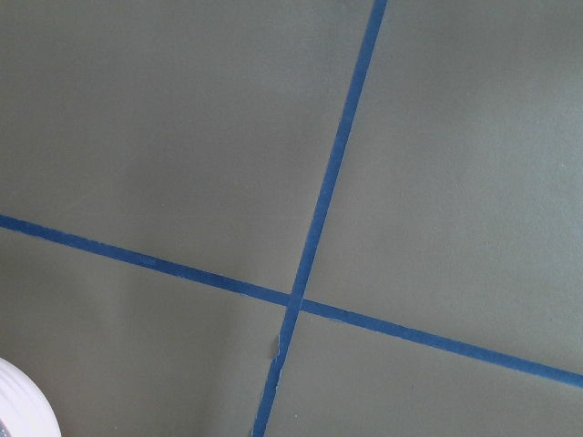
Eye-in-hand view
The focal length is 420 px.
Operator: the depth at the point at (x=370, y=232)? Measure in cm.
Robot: 33.9
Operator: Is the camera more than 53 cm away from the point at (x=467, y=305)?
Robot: no
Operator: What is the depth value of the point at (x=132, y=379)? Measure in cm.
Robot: 33.7
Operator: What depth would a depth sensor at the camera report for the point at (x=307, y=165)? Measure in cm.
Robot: 33.9
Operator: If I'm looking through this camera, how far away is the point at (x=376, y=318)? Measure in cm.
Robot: 33.8
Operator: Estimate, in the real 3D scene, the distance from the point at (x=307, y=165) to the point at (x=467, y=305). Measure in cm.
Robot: 17.2
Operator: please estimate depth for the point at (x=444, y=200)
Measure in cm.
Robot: 33.9
